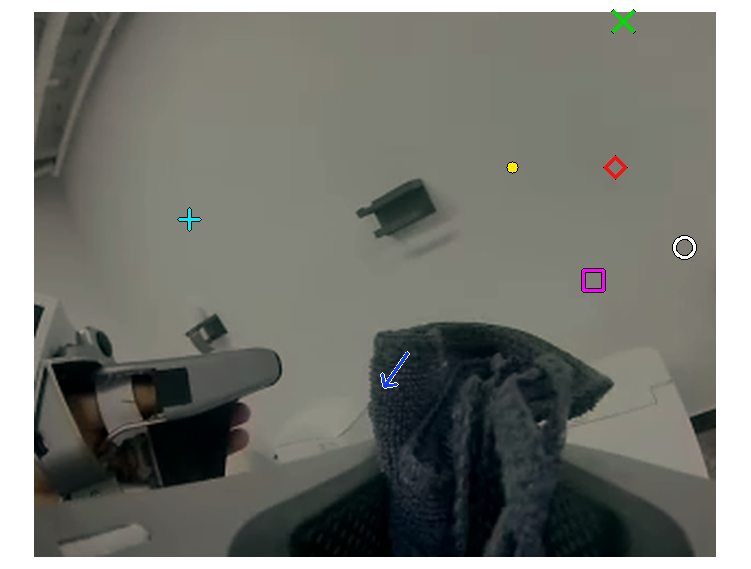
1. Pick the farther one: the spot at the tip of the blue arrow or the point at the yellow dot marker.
point at the yellow dot marker
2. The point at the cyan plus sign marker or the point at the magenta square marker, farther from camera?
point at the cyan plus sign marker
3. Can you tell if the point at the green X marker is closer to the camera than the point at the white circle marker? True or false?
True
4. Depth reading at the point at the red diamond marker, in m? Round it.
0.60
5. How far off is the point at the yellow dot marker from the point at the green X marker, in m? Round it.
0.44
